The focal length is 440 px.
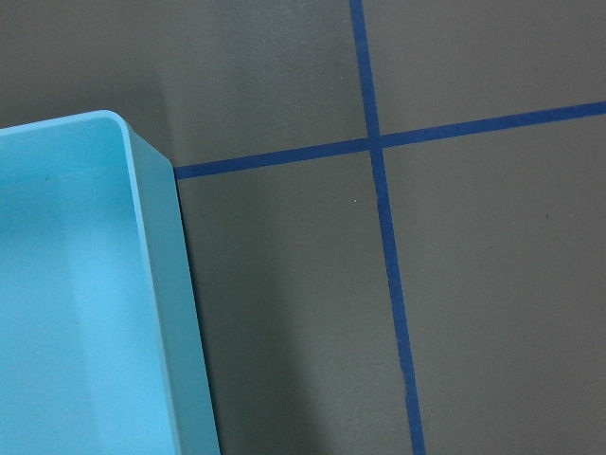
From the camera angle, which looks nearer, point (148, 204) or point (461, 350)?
point (148, 204)

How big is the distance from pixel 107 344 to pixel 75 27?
26.5 cm

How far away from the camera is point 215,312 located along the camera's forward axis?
36.0 cm

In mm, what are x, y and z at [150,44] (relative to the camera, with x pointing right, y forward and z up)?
(-127, 361, 150)

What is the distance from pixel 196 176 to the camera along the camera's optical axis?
0.361 meters

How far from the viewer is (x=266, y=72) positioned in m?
0.358

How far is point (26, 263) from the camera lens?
364 millimetres

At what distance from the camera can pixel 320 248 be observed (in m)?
0.357

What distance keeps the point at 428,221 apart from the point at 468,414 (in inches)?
6.30

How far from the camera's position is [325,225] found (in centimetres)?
35.7

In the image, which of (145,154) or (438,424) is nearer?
(145,154)

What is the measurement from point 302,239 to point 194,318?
0.106 meters

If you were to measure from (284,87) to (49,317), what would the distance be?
10.73 inches

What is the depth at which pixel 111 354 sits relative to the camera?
362 mm

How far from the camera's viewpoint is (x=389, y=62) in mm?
354

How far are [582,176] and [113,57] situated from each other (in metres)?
0.395

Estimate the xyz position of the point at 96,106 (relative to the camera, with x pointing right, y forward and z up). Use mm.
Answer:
(-172, 363, 99)

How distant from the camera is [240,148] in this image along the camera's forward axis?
0.359 metres

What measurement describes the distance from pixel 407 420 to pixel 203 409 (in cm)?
16.4

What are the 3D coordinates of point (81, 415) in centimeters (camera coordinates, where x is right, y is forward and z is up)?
(-18.5, 36.3, -15.8)
